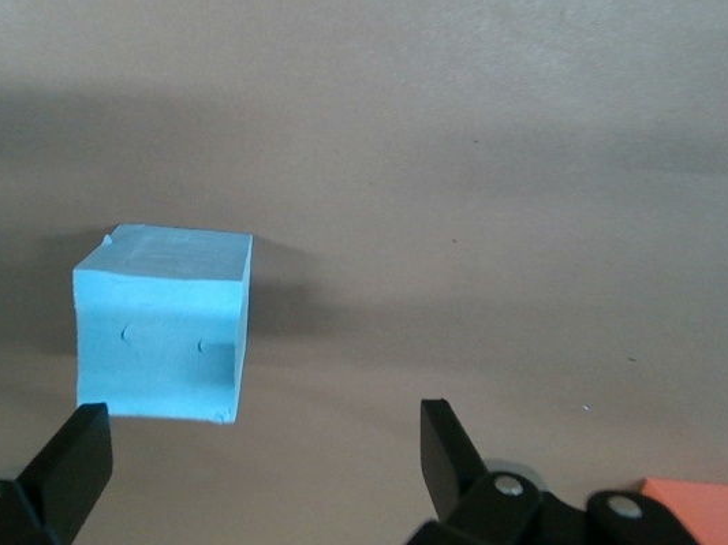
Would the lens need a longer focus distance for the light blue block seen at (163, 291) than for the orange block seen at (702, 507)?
No
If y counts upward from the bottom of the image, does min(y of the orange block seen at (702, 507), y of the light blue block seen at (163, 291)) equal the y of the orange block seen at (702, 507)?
Yes
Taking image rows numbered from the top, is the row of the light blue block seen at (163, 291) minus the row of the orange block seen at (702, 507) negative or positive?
Negative
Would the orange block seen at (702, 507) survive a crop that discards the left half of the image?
Yes
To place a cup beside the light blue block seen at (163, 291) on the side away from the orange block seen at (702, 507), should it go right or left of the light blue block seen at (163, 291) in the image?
Left
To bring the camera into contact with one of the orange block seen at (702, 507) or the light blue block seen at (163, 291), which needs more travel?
The orange block
